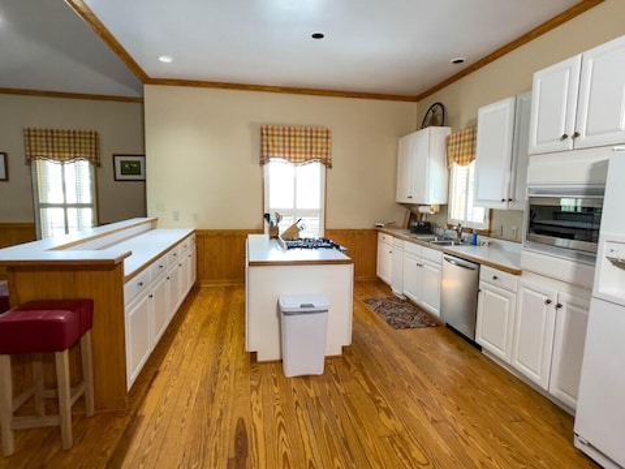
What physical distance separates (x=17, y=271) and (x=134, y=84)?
4035 millimetres

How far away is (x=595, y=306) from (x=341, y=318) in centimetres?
167

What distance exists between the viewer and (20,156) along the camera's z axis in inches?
206

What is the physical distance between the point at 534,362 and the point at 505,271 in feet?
2.12

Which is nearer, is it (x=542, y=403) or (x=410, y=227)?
(x=542, y=403)

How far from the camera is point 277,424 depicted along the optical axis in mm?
2057

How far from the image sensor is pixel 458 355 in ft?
9.73

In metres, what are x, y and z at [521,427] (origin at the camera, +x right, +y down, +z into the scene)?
(1.24, 1.15, 2.06)

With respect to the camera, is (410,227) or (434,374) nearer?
(434,374)

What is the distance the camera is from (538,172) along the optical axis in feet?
7.86

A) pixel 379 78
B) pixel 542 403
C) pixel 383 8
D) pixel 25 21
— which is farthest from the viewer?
pixel 379 78

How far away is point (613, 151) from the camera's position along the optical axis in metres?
1.69

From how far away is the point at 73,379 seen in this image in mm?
2092

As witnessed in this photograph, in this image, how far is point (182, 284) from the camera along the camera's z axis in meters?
3.95

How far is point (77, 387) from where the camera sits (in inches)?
79.3

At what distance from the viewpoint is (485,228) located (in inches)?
146

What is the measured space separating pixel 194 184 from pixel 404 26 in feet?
10.6

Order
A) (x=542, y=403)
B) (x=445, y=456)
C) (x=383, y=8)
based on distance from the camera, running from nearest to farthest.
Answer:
1. (x=445, y=456)
2. (x=542, y=403)
3. (x=383, y=8)

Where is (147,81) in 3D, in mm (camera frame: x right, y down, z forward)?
(-2151, -1999, 4525)

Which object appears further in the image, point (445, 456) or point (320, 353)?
point (320, 353)

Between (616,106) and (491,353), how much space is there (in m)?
1.94

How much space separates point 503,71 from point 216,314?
3.93 metres

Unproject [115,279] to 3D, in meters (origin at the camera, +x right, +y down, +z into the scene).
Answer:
(-1.15, 0.26, 2.02)
